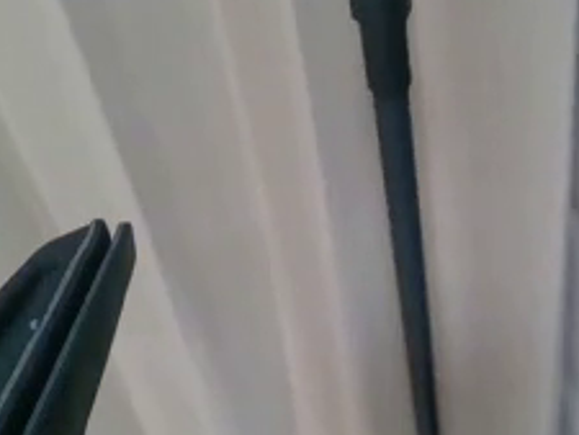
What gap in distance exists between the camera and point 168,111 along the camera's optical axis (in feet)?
2.535

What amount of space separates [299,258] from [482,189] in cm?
20.6

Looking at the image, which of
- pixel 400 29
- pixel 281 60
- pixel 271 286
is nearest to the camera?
pixel 400 29

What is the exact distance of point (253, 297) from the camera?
93.0 cm

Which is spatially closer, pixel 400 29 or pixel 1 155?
pixel 400 29

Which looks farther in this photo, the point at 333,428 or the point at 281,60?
the point at 333,428

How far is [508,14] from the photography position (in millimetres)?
703

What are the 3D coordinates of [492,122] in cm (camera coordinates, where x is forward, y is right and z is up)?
(77.2, 19.1, 8.8)

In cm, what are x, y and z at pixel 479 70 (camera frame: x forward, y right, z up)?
(74.0, 17.1, 13.0)

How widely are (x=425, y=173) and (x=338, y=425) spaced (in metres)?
0.413

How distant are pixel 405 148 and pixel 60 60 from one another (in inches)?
12.58

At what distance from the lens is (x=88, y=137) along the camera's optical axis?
790 mm

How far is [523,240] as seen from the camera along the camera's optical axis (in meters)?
0.859

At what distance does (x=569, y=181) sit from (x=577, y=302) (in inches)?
6.43

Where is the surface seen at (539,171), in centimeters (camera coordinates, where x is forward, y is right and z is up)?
(79.9, 24.4, 4.5)

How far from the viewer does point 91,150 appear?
79.9cm

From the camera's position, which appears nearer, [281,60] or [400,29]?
[400,29]

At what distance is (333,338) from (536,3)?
443 millimetres

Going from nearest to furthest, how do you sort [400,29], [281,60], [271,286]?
[400,29]
[281,60]
[271,286]

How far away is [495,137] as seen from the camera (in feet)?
2.566

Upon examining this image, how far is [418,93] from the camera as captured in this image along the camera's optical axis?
75.8 cm

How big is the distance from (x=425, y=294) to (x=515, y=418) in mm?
467

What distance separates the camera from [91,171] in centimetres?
81.5
